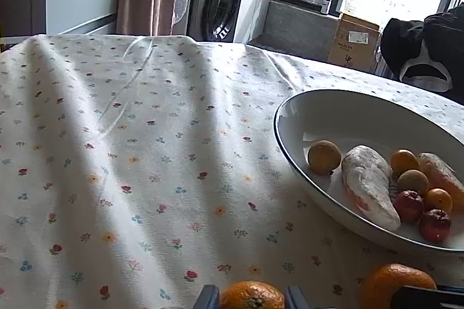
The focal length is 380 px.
To centre the floral cloth at x=103, y=175 in the next shot, should the wrist yaw right or left?
Answer: left
Between the brownish fruit at x=322, y=155 and the image centre, which has the smaller pixel x-coordinate, the centre or the object?
Answer: the centre
With columns numbered from the right edge, is the column shift that would bring the black garment at x=456, y=35 to the centre negative or positive?
Answer: positive
